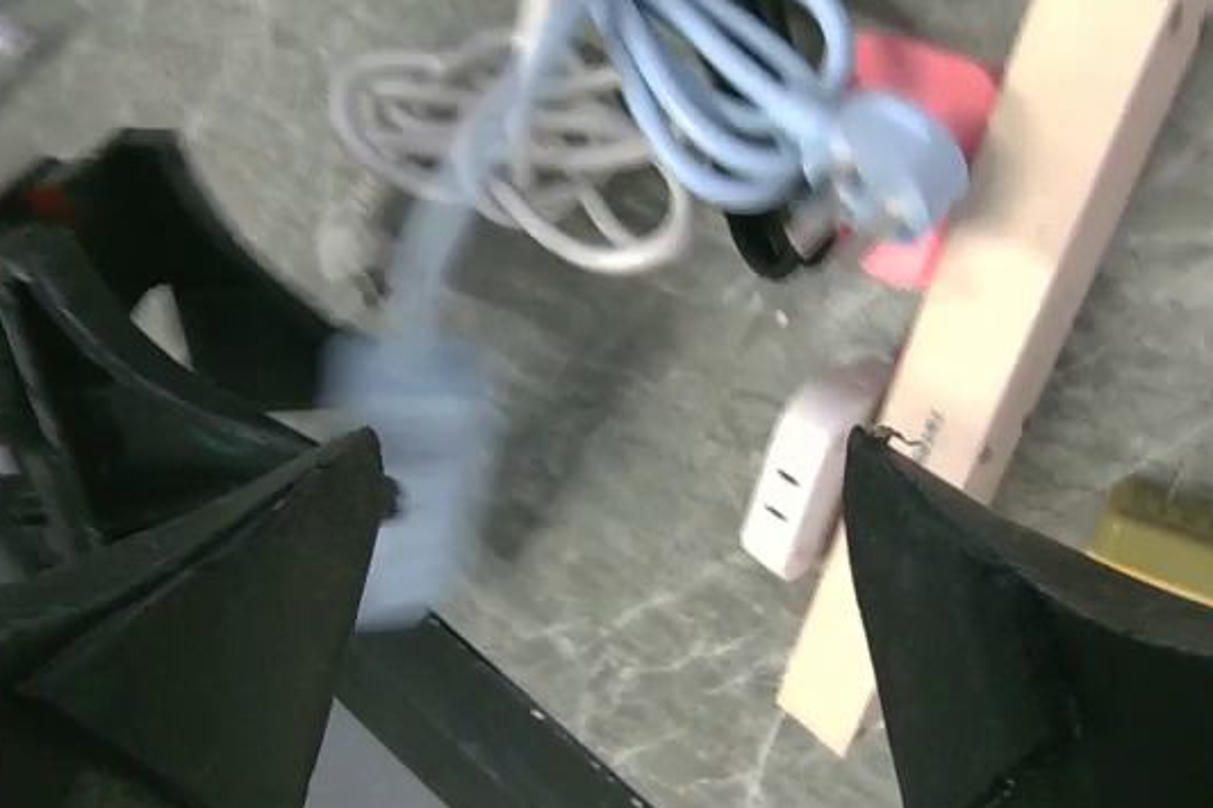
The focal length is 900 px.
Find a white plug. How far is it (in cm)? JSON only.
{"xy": [795, 504], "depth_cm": 25.5}
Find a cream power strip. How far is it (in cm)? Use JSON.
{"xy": [1109, 33], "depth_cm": 19.3}
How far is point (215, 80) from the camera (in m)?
0.44
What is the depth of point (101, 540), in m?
0.23
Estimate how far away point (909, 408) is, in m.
0.24
